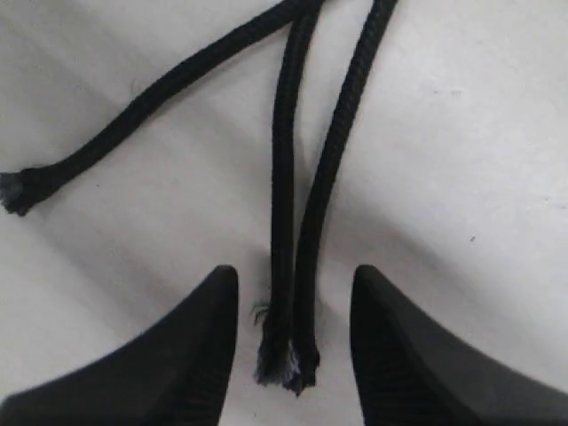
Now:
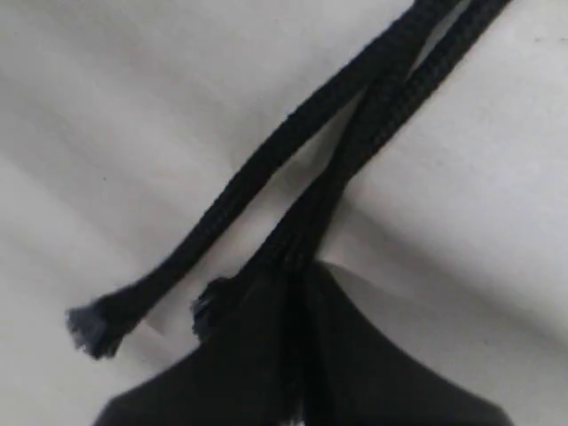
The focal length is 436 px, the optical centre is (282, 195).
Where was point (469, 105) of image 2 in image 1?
[368, 154]
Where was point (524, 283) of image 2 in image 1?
[409, 283]
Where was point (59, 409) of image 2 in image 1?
hidden
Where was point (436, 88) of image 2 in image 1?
[344, 142]
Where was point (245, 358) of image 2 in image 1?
on the gripper
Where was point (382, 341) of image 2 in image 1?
on the gripper
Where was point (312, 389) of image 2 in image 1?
on the gripper
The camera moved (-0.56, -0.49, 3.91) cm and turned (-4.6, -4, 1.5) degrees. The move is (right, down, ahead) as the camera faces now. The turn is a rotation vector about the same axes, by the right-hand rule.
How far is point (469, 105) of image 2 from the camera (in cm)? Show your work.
In image 1: (368, 154)
Lens distortion: small
Without the rotation = (368, 154) rotated by (4.6, 4, -1.5) degrees = (400, 115)
Parallax in x = 400 − 469 = -69 px
Pixels from centre = 400 − 282 = 118 px
Depth = (focal length × move right − pixels from centre × move ahead) / parallax = (436 × (-0.56) − 118 × 3.91) / (-69) = (-244.16 − 461.38) / (-69) = -705.54 / (-69) = 10.2 cm
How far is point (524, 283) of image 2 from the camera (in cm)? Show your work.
In image 1: (409, 283)
Lens distortion: small
Without the rotation = (409, 283) rotated by (4.6, 4, -1.5) degrees = (443, 245)
Parallax in x = 443 − 524 = -81 px
Pixels from centre = 443 − 282 = 161 px
Depth = (focal length × move right − pixels from centre × move ahead) / parallax = (436 × (-0.56) − 161 × 3.91) / (-81) = (-244.16 − 629.51) / (-81) = -873.67 / (-81) = 10.8 cm
